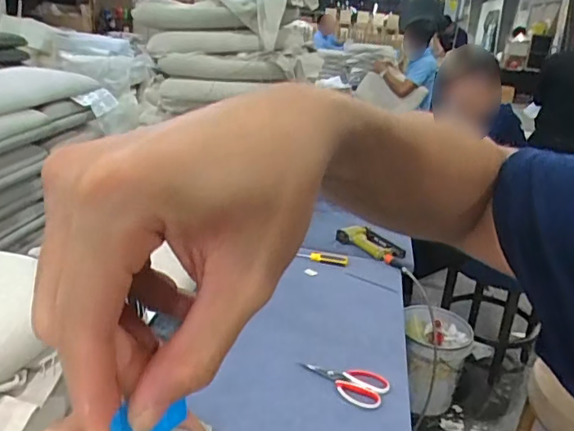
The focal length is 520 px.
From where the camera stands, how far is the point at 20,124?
5.676ft

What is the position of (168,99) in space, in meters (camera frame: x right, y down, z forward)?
(-0.372, -0.363, 1.618)

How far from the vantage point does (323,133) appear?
20.0cm

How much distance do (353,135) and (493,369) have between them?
239.6 cm

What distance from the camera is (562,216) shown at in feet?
1.070

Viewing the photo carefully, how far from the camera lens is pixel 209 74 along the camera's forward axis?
157.8 centimetres

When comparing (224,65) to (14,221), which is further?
(14,221)

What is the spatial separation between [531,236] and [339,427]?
0.686m

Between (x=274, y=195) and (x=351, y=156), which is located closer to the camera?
(x=274, y=195)

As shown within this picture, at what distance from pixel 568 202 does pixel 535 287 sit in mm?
62

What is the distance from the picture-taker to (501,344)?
7.796 ft

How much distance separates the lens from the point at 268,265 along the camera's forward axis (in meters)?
0.182

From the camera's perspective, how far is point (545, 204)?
335 millimetres

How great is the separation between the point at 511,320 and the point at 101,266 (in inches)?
98.96

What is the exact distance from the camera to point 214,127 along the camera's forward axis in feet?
0.560

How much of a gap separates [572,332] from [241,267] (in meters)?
0.249

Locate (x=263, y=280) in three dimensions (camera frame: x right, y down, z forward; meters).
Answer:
(-0.008, 0.023, 0.181)

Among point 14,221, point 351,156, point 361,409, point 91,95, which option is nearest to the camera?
point 351,156

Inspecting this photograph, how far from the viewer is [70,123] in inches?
81.33

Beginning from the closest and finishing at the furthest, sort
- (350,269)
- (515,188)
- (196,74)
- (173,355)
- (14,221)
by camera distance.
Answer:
(173,355) < (515,188) < (350,269) < (196,74) < (14,221)

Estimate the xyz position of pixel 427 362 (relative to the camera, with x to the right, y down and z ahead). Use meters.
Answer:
(0.546, 0.573, 2.015)

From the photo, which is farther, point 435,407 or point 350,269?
point 435,407

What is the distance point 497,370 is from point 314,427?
67.05 inches
